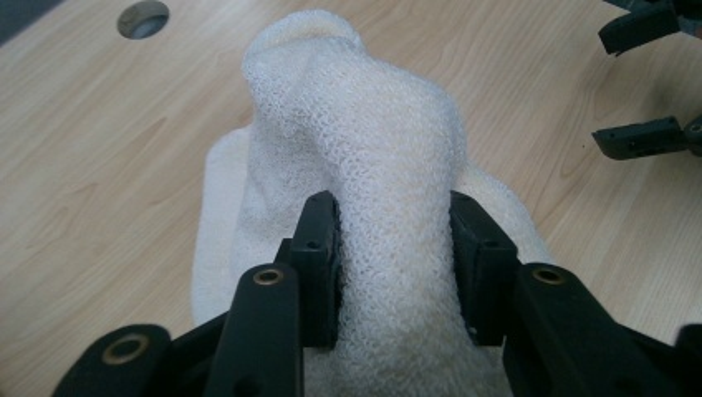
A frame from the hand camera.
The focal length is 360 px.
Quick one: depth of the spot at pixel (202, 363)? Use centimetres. 6.5 cm
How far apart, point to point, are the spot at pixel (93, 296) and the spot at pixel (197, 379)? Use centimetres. 22.9 cm
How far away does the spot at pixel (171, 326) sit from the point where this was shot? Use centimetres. 22.7 cm
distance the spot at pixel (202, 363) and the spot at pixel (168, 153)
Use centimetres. 24.8 cm
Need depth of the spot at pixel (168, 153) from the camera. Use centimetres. 27.5 cm
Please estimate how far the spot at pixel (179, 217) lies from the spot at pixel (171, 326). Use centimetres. 7.4 cm
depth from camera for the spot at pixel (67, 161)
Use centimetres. 27.8 cm
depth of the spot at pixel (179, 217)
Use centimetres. 25.5 cm
